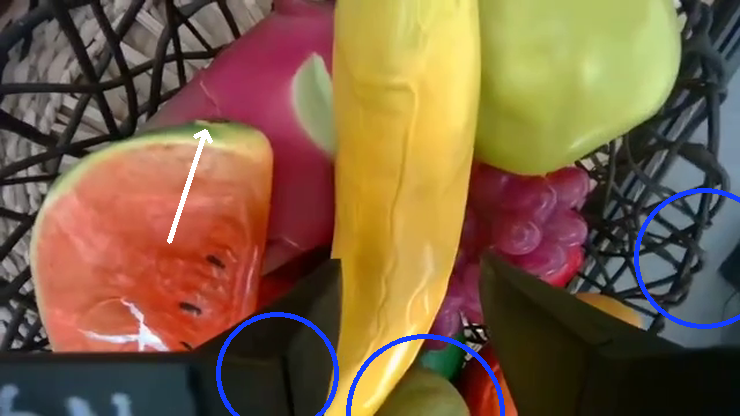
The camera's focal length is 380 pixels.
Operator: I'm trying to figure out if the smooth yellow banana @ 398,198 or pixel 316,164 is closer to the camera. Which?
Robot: The smooth yellow banana @ 398,198
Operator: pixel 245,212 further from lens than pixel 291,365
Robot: Yes
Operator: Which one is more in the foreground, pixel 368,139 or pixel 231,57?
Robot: Pixel 368,139
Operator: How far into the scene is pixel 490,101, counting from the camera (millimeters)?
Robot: 108 mm
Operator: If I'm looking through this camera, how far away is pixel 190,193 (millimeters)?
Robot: 94 mm
